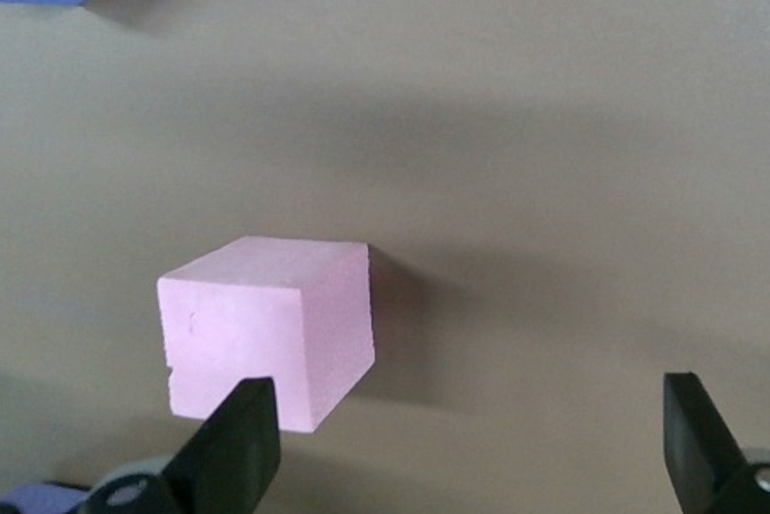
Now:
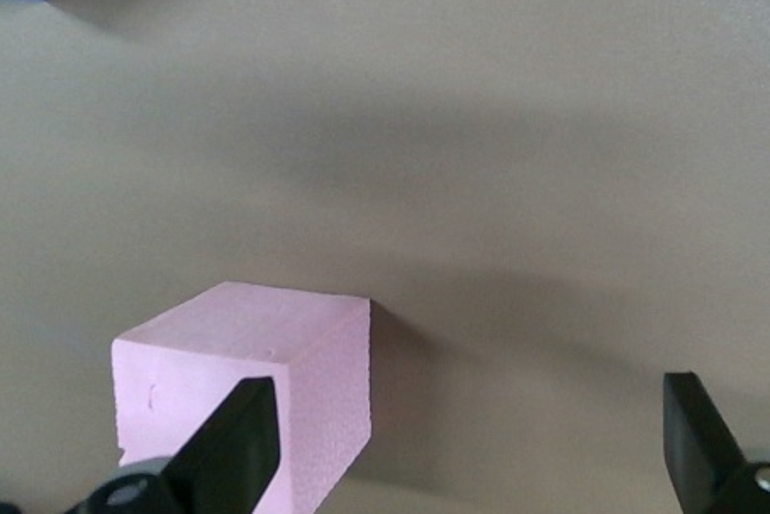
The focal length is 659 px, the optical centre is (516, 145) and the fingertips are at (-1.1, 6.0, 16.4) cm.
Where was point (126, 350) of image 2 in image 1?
[169, 285]
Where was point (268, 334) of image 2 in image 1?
[283, 270]
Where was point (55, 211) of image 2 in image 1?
[98, 184]
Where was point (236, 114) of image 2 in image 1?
[247, 95]
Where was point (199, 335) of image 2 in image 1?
[227, 272]
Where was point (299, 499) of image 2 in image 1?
[315, 401]
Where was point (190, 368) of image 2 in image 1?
[222, 298]
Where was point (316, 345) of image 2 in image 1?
[322, 277]
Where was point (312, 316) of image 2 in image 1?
[319, 257]
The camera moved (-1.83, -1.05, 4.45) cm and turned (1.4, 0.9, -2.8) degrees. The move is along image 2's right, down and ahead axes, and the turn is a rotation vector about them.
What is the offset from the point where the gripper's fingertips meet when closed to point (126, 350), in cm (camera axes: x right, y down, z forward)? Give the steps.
Match in image 1: (169, 285)
Lens distortion: small
With the camera's turn undone = (169, 285) rotated by (-1.4, -0.9, 2.8) degrees = (147, 286)
Parallax in y = 286 − 350 = -64 px
Pixels from centre = 286 − 145 = 141 px
Depth = (focal length × move down − pixels from centre × move ahead) ÷ parallax = (659 × (-1.05) − 141 × 4.45) ÷ (-64) = (-691.95 − 627.45) ÷ (-64) = -1319.4 ÷ (-64) = 20.6 cm
Right of the camera ≈ -12.4 cm
Down from the camera ≈ 6.5 cm
From the fingertips = (right, down, depth) − fingertips = (-12.4, 6.5, 20.6) − (-1.1, 6.0, 16.4) = (-11.3, 0.5, 4.2) cm
Would closing now pinch that exact spot? no
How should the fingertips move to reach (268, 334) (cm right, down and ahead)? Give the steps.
Match in image 1: (283, 270)
Lens distortion: small
With the camera's turn undone = (283, 270) rotated by (-1.4, -0.9, 2.8) degrees = (264, 276)
Parallax in y = 276 − 334 = -58 px
Pixels from centre = 276 − 145 = 131 px
Depth = (focal length × move down − pixels from centre × move ahead) ÷ parallax = (659 × (-1.05) − 131 × 4.45) ÷ (-58) = (-691.95 − 582.95) ÷ (-58) = -1274.9 ÷ (-58) = 22.0 cm
Right of the camera = (x − centre x) × depth ÷ focal length = (268 − 516) × 22.0 ÷ 659 = -8.3 cm
Down from the camera = (y − centre y) × depth ÷ focal length = (334 − 145) × 22.0 ÷ 659 = 6.3 cm
From the fingertips = (right, down, depth) − fingertips = (-8.3, 6.3, 22.0) − (-1.1, 6.0, 16.4) = (-7.2, 0.3, 5.6) cm
Would closing now pinch that exact spot? no
